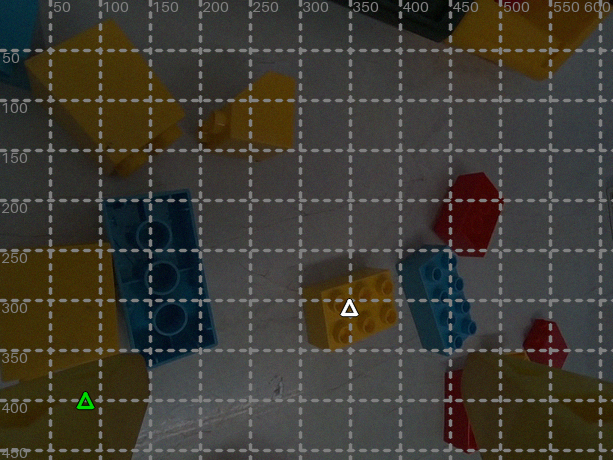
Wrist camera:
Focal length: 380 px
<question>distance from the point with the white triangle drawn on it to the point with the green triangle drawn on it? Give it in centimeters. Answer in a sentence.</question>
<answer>In the real scene, the point with the white triangle drawn on it and the point with the green triangle drawn on it are separated by 14.0 cm, point to point.</answer>
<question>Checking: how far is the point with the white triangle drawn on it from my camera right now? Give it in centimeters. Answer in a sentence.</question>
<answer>The distance from the camera to the point with the white triangle drawn on it is 19.3 cm.</answer>
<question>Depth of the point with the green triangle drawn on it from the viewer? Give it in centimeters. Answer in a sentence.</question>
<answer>The distance between the lens and the point with the green triangle drawn on it is 6.8 cm.</answer>
